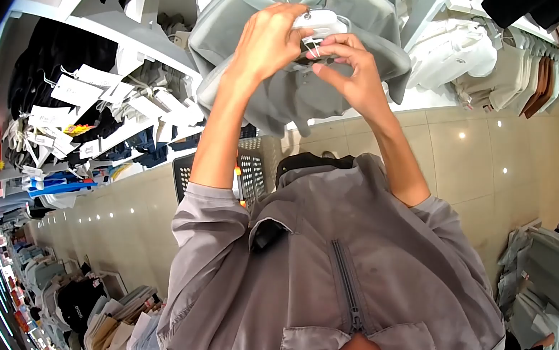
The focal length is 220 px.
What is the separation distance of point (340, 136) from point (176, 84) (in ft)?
3.456

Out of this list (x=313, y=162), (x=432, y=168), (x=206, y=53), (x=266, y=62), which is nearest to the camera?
(x=266, y=62)

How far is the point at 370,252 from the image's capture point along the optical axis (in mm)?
250

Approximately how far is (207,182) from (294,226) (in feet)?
0.483

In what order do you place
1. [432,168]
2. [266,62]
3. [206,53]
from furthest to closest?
[432,168] > [206,53] > [266,62]

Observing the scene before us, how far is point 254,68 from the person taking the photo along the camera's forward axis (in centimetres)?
23.9

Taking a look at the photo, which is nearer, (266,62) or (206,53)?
(266,62)

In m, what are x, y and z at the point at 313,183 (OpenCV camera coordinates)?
(0.064, 0.017, 0.419)

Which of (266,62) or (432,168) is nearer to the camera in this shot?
(266,62)

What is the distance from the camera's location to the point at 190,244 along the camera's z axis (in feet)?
0.913

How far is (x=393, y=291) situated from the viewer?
0.624ft

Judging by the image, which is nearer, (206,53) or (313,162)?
(206,53)

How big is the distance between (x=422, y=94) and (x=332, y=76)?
1317 mm

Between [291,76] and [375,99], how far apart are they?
0.230 m

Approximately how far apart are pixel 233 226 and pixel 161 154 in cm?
144.4

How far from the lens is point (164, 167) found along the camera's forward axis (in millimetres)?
1760

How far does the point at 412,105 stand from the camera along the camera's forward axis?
118.6cm

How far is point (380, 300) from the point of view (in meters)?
0.183

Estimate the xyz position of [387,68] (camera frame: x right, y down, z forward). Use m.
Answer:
(0.214, -0.219, 0.372)

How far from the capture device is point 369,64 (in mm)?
233

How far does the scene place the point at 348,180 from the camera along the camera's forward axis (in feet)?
1.337

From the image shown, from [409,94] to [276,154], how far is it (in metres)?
0.987

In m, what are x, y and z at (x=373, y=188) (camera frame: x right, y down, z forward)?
(0.182, 0.026, 0.403)
